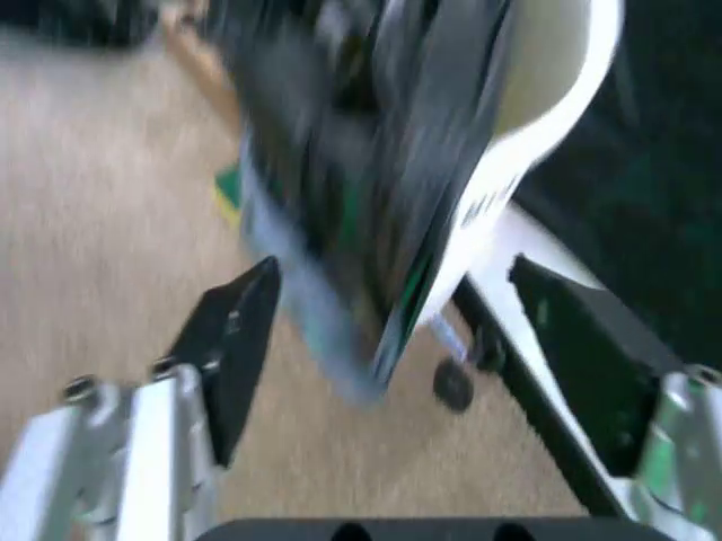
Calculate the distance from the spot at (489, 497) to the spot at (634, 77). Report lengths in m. Around 0.404 m, point to point.
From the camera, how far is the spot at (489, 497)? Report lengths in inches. Around 19.3 in.
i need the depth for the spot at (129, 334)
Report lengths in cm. Its depth is about 44.0 cm.
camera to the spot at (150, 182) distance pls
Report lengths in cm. The camera is 56.0 cm from the spot at (150, 182).
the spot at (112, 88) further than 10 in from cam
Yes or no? Yes.
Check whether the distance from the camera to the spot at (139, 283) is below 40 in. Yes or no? Yes.
